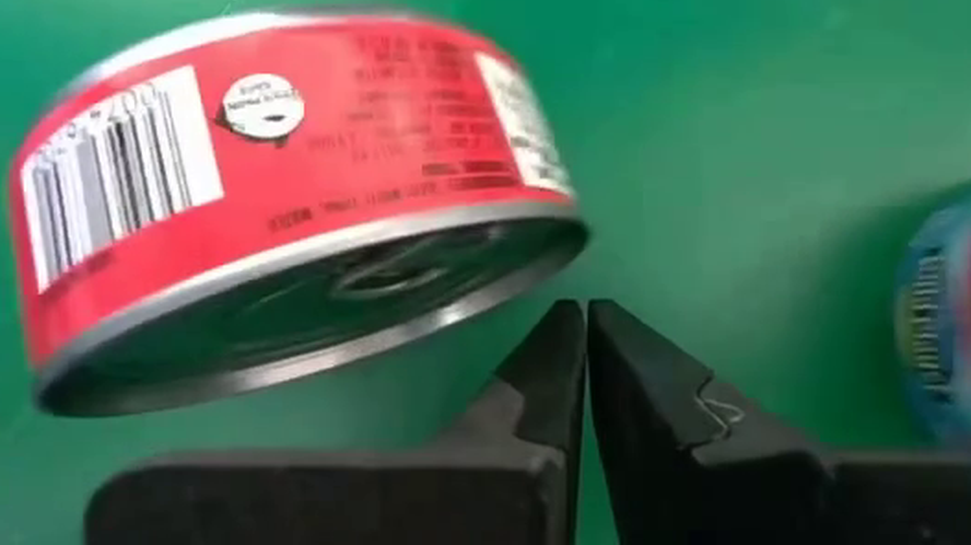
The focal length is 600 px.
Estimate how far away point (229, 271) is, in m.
0.06
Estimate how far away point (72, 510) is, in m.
0.14
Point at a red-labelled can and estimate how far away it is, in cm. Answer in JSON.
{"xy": [293, 196], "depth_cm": 6.3}
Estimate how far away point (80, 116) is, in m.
0.07
